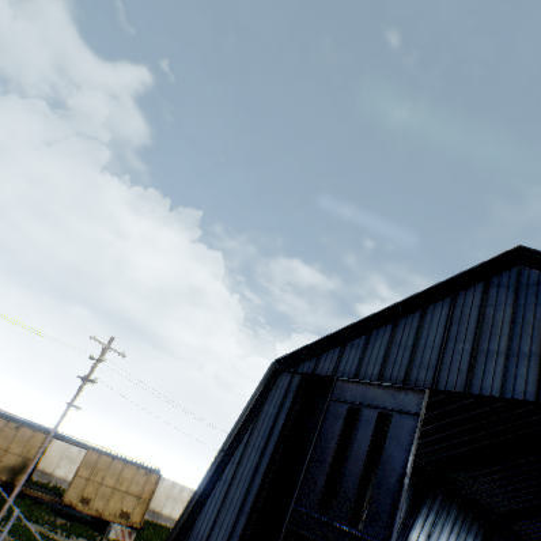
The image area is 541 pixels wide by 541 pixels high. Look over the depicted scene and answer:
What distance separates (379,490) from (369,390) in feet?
12.8

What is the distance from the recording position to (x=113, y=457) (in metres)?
29.7

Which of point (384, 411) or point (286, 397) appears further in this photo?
point (286, 397)

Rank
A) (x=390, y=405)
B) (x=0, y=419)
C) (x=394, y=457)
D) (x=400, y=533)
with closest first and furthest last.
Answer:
(x=394, y=457) → (x=390, y=405) → (x=0, y=419) → (x=400, y=533)

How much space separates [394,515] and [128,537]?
21.3 m

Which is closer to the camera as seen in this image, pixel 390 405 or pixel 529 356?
pixel 529 356

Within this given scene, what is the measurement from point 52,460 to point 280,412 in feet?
80.6

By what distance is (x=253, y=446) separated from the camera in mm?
21141

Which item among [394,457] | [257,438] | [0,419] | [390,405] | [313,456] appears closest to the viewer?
[394,457]

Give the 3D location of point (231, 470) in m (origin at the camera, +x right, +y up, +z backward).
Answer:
(-1.75, -9.62, -21.18)

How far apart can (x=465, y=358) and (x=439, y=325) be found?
196 cm

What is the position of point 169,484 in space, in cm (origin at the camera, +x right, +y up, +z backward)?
(-939, -2035, -4235)

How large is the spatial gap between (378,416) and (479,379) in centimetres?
417

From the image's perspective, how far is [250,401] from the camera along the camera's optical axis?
74.3ft

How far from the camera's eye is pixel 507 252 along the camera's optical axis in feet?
56.9

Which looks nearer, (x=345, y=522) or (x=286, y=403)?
(x=345, y=522)

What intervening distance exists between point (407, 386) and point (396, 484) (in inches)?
141

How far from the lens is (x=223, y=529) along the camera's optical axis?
19.5 m

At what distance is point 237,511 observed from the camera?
19524 millimetres

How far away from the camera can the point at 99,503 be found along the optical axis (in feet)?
93.8

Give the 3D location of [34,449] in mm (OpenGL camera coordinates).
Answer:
(-14715, -11292, -28589)

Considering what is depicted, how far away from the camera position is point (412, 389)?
1693 cm

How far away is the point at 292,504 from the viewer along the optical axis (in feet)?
57.5
